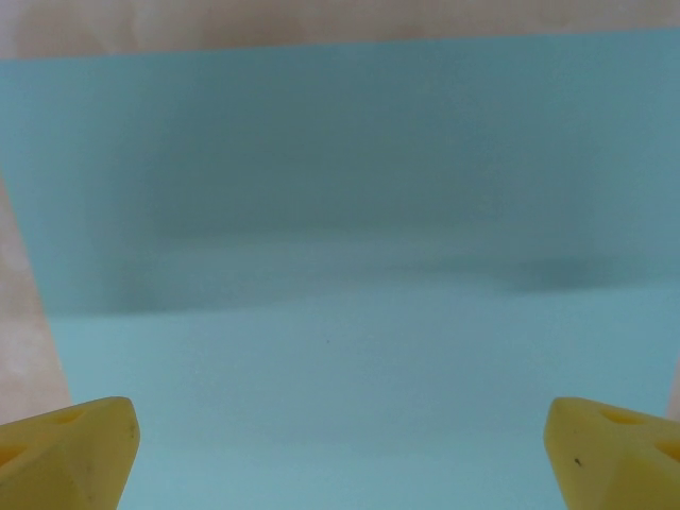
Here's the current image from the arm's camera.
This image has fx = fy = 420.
Measured from the camera, the surface at x=350, y=400 is 0.131 metres away.
Subtracting the depth of the surface at x=268, y=52 from that of the surface at x=437, y=406 gives 0.037 metres.
The surface at x=526, y=64 has a depth from the camera of 0.101 metres.
The actual distance between the surface at x=270, y=149 and the surface at x=268, y=52 is close to 0.022 metres.
